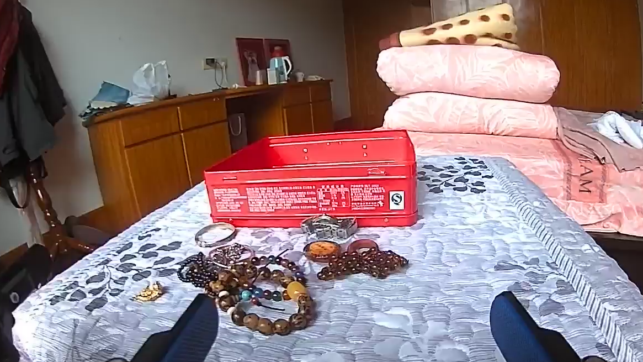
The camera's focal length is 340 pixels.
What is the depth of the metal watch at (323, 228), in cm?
35.2
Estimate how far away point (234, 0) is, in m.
2.455
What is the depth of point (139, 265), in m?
0.302
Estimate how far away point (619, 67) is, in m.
2.513
